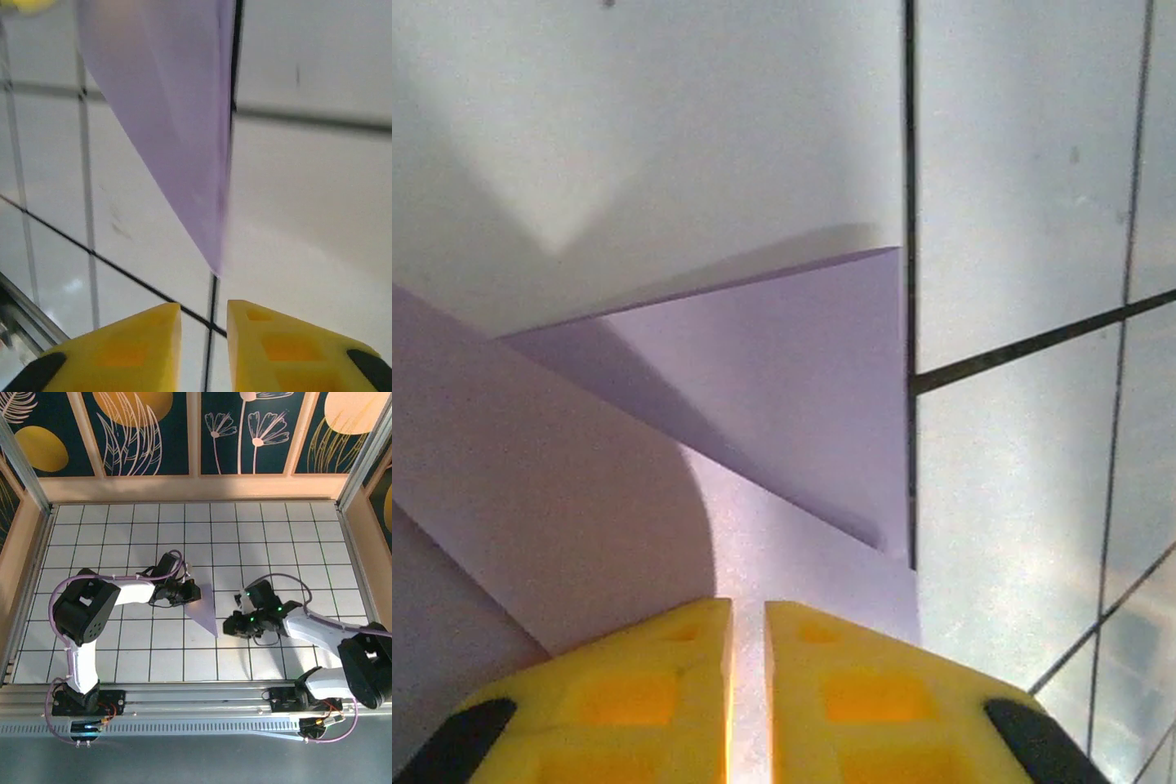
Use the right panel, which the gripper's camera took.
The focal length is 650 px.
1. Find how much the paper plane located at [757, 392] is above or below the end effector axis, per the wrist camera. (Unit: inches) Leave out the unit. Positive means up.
+1.2
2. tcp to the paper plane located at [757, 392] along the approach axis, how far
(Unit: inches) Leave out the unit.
0.7
